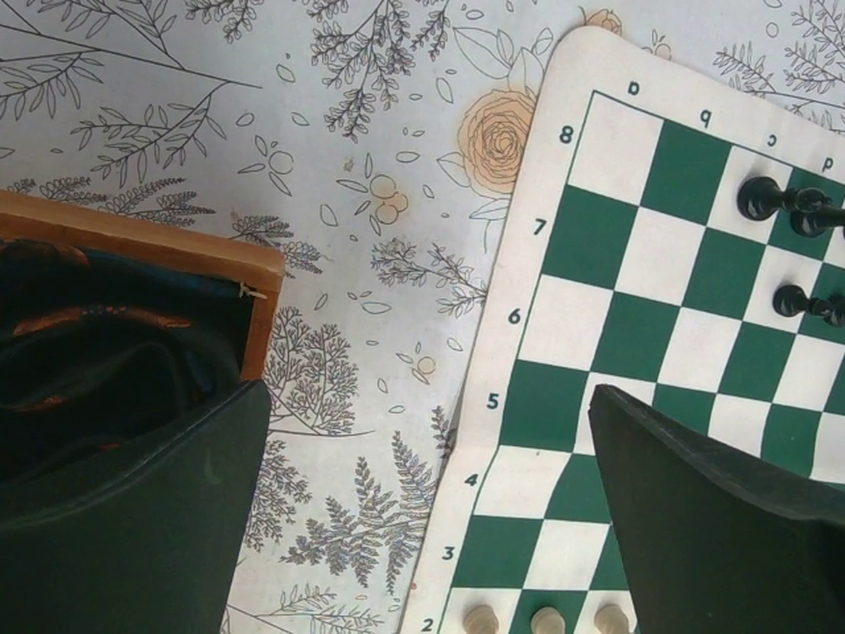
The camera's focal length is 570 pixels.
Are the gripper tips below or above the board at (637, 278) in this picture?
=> below
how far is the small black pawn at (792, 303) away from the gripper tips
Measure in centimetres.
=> 20.7
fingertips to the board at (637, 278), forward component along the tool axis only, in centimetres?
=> 9.2
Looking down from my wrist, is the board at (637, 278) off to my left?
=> no
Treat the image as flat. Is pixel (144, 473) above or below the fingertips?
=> below
